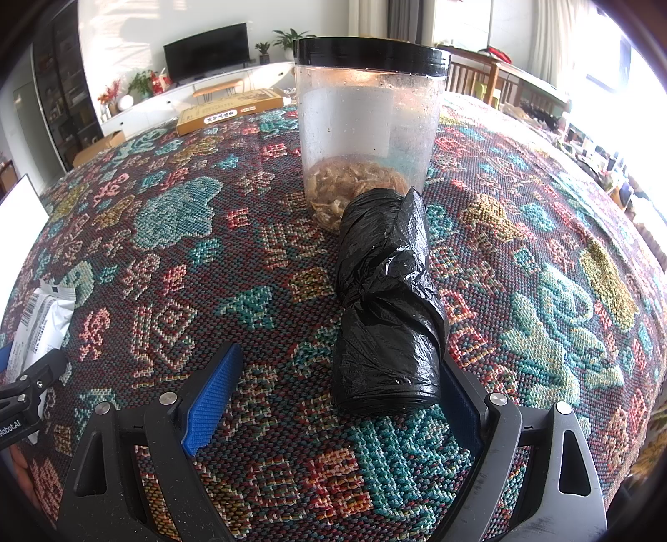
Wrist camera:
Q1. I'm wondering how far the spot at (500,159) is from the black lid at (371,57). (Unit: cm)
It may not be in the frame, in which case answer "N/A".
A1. 28.1 cm

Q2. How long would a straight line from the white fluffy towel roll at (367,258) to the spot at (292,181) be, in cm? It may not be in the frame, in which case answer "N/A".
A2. N/A

